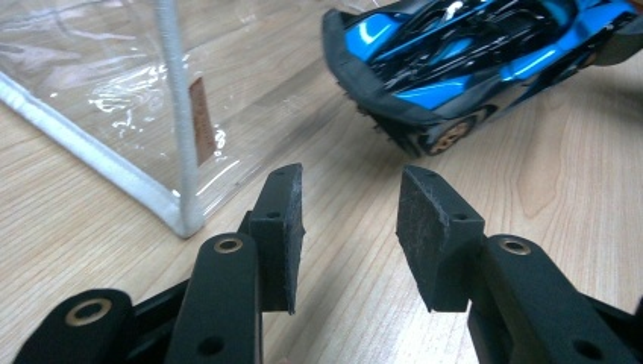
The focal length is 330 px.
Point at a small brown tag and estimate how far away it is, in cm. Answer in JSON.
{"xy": [202, 119], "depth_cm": 12.3}
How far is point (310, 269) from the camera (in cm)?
13.6
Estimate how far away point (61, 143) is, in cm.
15.0
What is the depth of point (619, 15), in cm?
13.7
